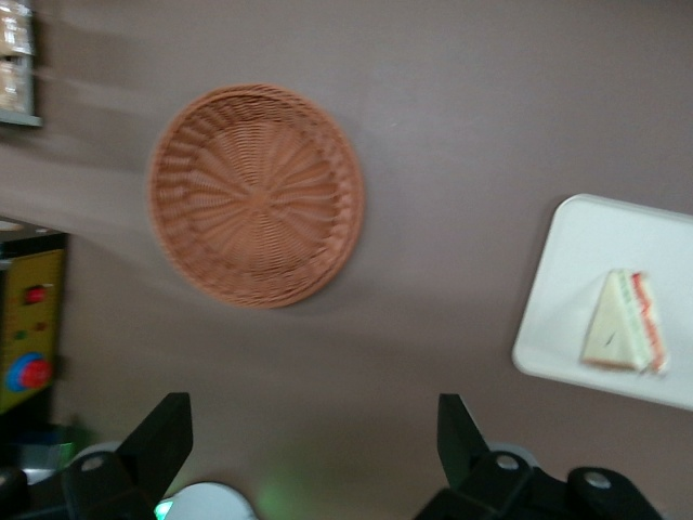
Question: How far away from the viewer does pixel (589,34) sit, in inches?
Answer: That's 21.1 in.

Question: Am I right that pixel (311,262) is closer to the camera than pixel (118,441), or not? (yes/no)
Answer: Yes.

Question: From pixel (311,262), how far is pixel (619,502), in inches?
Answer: I'd say 20.4 in.

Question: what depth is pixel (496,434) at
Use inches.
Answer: Close to 25.4 in.

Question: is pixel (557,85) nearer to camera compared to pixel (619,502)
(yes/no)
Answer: No.

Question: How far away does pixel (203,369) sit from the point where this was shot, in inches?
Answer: 26.1 in.

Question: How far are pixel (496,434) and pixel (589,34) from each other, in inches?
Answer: Close to 22.6 in.

